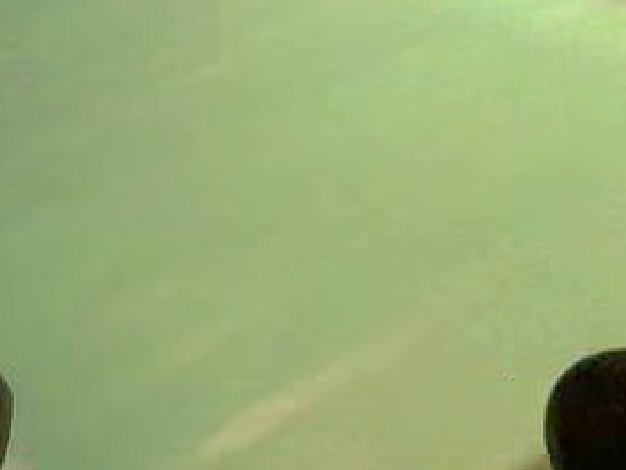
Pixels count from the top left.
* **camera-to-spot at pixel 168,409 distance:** 0.305 metres.
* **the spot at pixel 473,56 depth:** 0.476 metres.
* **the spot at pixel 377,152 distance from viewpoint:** 0.418 metres.
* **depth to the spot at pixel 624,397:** 0.092 metres.
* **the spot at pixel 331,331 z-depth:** 0.324 metres.
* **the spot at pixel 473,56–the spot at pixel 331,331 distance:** 0.207 metres.
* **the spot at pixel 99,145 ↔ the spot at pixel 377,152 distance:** 0.148 metres.
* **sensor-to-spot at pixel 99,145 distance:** 0.474 metres.
